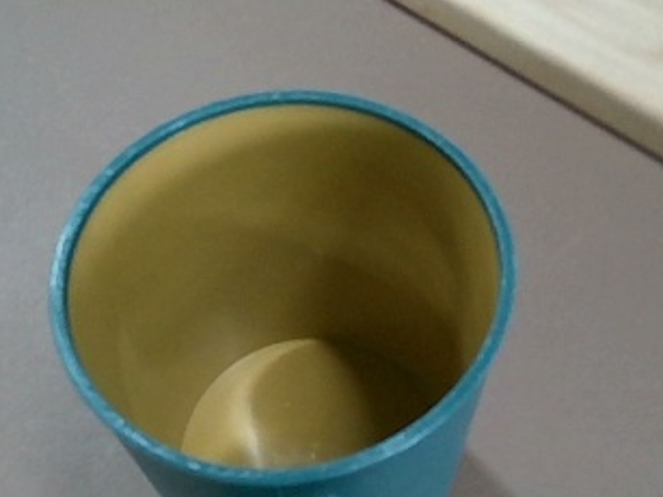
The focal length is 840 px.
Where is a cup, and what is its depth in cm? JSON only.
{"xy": [283, 277], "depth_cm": 18.7}
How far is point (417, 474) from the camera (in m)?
0.139
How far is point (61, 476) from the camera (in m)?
0.243
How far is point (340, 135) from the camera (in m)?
0.155
